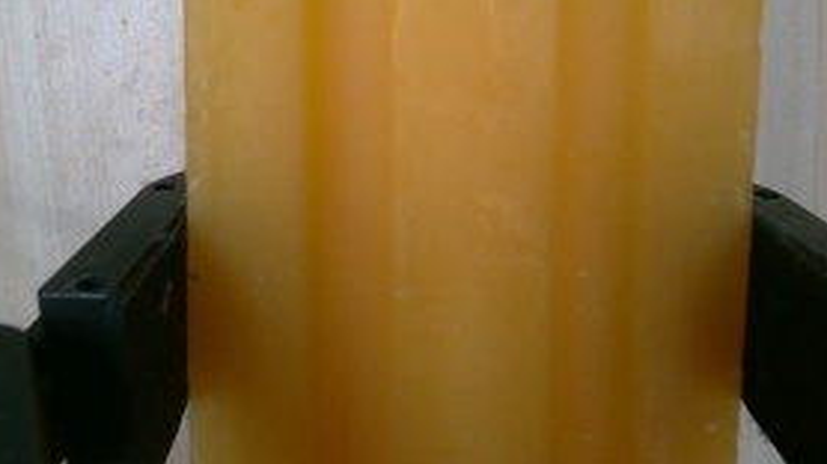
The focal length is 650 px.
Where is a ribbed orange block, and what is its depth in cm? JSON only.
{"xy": [471, 60], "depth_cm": 6.9}
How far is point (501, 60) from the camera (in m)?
0.069
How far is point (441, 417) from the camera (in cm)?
7.3
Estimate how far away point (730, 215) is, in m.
0.075
